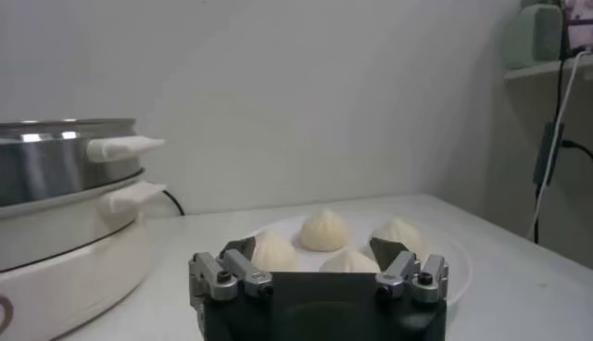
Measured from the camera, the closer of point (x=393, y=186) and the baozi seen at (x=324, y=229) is the baozi seen at (x=324, y=229).
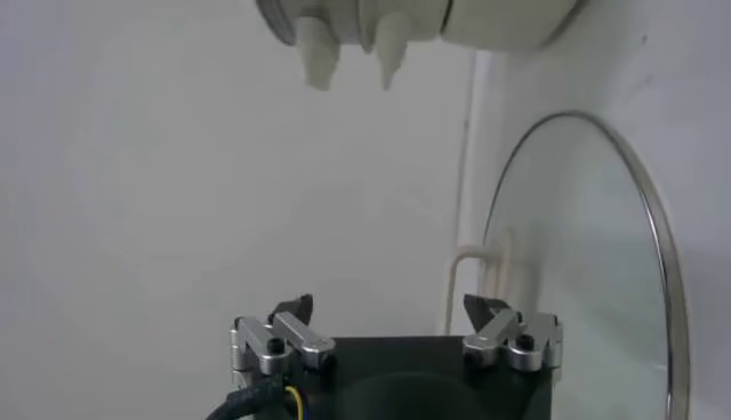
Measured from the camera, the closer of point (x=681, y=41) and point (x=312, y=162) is point (x=681, y=41).
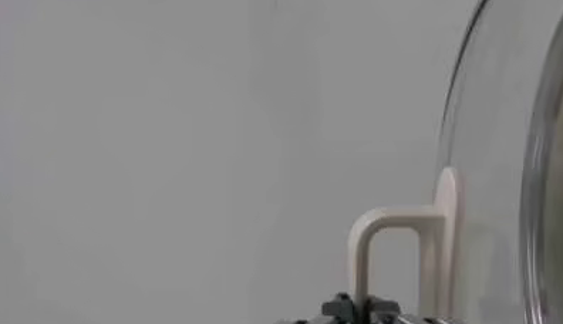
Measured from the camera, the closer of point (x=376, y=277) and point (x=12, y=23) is point (x=376, y=277).
